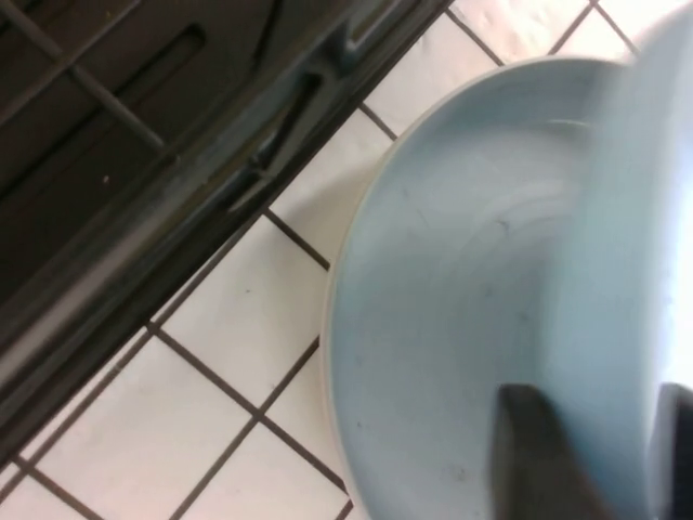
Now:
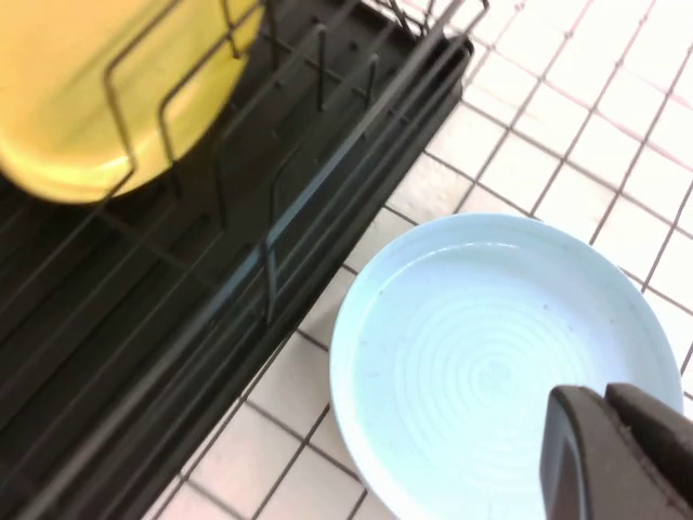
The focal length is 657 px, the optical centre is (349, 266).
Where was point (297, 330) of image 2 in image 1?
[272, 210]
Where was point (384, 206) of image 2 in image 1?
[447, 6]
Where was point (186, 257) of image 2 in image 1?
[75, 32]
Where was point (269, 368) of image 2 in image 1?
[215, 272]
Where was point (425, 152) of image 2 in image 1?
out of view
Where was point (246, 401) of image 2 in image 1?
[168, 326]
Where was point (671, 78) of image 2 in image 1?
out of view
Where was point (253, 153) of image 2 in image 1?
out of view
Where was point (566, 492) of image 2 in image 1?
on the gripper
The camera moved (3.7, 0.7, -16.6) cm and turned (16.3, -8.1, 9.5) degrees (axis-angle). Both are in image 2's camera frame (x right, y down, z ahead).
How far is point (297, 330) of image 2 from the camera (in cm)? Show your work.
In image 1: (272, 210)
Lens distortion: small
Corrected for the turn = (272, 210) rotated by (-16.3, 8.1, -9.5) degrees = (372, 404)
Shift in x = 372 - 297 = 75 px
Pixels from centre = 372 - 349 = 23 px
Depth = (focal length * move right - pixels from centre * move ahead) / shift = (657 * 3.7 - 23 * (-16.6)) / 75 = (2430.9 - (-381.8)) / 75 = 2812.7 / 75 = 37.5 cm
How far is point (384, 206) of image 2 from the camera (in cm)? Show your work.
In image 1: (447, 6)
Lens distortion: small
Corrected for the turn = (447, 6) rotated by (-16.3, 8.1, -9.5) degrees = (506, 181)
Shift in x = 506 - 384 = 122 px
Pixels from centre = 506 - 349 = 157 px
Depth = (focal length * move right - pixels from centre * move ahead) / shift = (657 * 3.7 - 157 * (-16.6)) / 122 = (2430.9 - (-2606.2)) / 122 = 5037.1 / 122 = 41.3 cm
